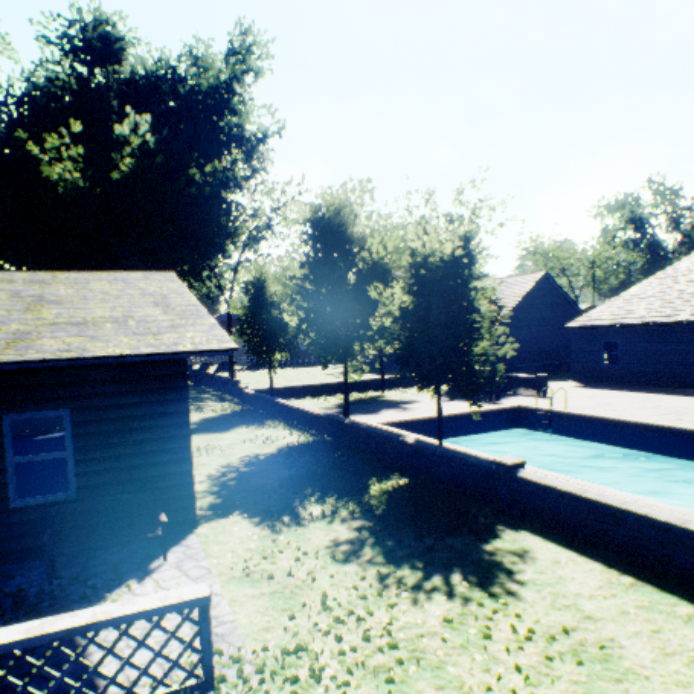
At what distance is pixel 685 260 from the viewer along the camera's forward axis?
100 feet

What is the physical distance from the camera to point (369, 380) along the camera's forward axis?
103 feet

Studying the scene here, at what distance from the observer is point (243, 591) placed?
6.73 m

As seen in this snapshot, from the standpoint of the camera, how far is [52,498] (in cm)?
787

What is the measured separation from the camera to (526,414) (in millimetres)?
22755

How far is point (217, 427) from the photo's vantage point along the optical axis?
1999 cm

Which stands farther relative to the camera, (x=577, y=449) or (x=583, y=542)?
(x=577, y=449)

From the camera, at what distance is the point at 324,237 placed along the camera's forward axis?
59.8 feet

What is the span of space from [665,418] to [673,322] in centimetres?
1027

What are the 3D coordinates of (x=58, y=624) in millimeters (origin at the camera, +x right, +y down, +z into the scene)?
(-2641, 2548, 4067)

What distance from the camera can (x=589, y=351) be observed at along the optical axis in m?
31.4

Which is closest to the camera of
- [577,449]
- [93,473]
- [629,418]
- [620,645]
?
[620,645]

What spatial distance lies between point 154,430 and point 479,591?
599 centimetres

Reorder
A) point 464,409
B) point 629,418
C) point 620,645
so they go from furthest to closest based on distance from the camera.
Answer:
point 464,409 > point 629,418 > point 620,645

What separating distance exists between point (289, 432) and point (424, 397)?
1095 centimetres

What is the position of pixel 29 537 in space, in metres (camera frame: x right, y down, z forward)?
(-5.48, 3.30, 7.69)

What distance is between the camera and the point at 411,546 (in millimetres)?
8190

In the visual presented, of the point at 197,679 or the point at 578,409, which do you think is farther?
the point at 578,409

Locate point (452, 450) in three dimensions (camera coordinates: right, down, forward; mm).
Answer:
(2355, 2425, 11459)

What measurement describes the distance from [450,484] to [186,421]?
20.3ft

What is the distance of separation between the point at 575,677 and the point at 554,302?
39.6 metres

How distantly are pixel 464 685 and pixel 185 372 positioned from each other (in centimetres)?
654

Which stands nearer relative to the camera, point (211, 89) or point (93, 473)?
point (93, 473)
